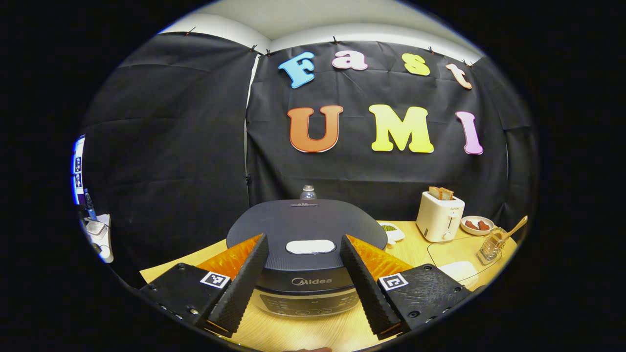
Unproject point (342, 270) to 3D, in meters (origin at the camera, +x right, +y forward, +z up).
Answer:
(0.027, 0.115, -0.095)

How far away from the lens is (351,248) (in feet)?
0.384

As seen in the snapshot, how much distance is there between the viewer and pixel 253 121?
2.820 ft

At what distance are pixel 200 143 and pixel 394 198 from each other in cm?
103.7

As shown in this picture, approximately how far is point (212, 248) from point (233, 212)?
0.505 metres

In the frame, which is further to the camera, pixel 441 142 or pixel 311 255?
pixel 441 142

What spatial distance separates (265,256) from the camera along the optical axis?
0.122m

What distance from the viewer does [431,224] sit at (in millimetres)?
363

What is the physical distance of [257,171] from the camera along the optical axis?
89.6cm

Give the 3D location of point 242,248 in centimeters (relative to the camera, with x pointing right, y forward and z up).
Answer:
(-5.9, 11.0, -6.8)

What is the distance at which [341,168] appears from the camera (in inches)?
29.58

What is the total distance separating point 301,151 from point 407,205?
62.3 cm

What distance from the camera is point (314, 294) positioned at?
0.117 m

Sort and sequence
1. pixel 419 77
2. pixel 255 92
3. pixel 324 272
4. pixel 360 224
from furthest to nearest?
pixel 255 92 > pixel 419 77 > pixel 360 224 > pixel 324 272

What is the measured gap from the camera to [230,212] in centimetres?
82.1

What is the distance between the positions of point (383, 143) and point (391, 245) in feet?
1.714

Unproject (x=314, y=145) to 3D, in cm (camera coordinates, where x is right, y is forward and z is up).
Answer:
(1.2, 77.9, 18.3)

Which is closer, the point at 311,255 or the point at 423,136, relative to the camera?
the point at 311,255

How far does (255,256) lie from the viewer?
0.103 meters

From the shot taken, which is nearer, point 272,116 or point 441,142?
point 441,142

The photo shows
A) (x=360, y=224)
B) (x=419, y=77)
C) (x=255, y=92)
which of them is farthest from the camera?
(x=255, y=92)

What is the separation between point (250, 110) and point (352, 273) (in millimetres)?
1041

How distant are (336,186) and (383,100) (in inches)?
22.46
